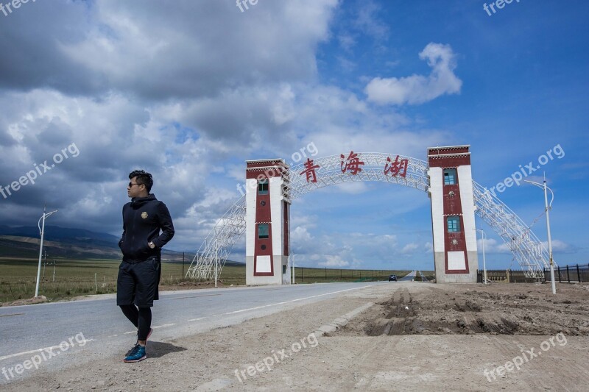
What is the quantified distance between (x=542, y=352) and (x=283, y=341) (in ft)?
12.8

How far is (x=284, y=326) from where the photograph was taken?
9094mm

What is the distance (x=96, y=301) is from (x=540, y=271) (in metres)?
40.6

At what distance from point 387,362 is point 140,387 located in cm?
311

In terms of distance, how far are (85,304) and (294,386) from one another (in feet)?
43.8

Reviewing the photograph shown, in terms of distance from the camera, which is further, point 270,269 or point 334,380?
point 270,269

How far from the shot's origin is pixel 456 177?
45.8 meters

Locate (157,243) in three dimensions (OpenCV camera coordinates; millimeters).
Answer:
(-1647, 568, 5285)

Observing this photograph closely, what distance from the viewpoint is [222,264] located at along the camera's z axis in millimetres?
51281

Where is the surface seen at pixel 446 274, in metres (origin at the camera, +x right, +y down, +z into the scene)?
(15.39, 7.98, 44.38)

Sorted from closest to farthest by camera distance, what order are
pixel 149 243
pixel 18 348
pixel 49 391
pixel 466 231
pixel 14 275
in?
pixel 49 391 → pixel 149 243 → pixel 18 348 → pixel 466 231 → pixel 14 275

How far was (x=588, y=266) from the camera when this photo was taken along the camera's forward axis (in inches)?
1415

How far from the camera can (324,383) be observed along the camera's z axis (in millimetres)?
4746

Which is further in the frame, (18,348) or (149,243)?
(18,348)

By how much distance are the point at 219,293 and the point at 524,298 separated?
15100mm

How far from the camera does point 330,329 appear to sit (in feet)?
29.5

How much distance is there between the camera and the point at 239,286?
4450 cm

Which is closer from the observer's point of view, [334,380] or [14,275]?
[334,380]

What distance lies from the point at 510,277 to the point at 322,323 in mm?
45328

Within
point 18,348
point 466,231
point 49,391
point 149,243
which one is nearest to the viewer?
point 49,391

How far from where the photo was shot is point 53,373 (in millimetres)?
4836

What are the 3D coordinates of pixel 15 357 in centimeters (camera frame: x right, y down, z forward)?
(-365, 211, 575)

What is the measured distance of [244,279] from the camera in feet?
243
